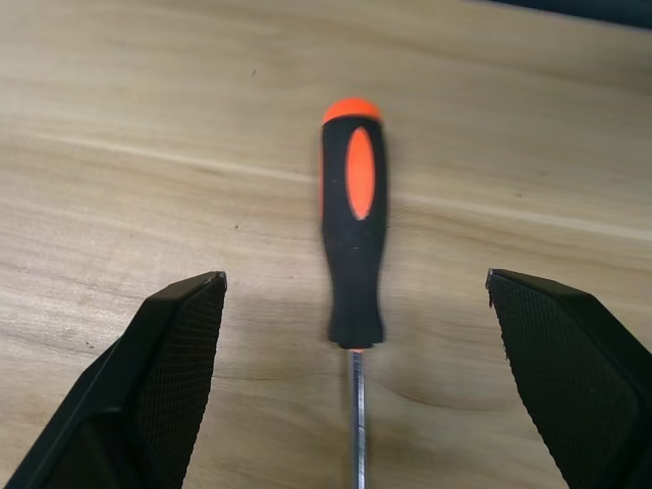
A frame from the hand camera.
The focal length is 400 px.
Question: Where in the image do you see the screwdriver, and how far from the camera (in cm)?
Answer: [350, 246], 14.7 centimeters

